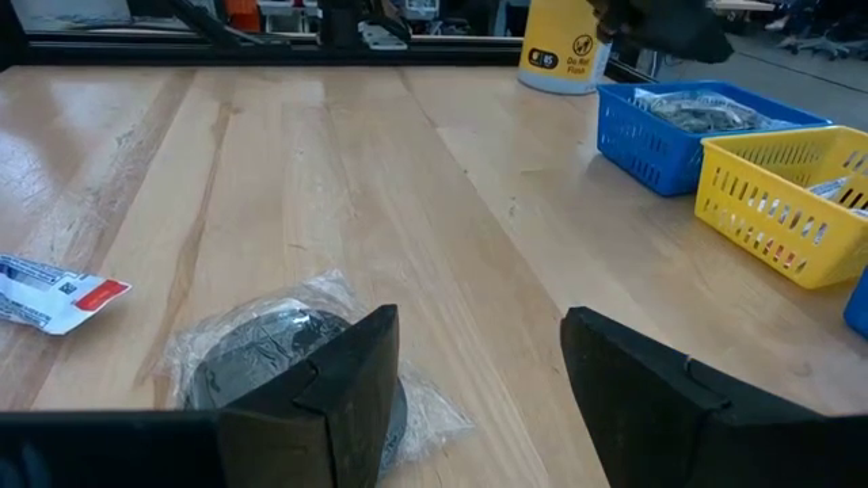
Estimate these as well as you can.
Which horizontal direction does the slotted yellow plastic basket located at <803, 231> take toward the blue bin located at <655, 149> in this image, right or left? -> left
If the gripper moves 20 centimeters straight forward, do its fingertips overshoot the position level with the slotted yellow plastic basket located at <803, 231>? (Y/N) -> Y.
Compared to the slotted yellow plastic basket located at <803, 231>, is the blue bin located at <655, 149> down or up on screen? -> up
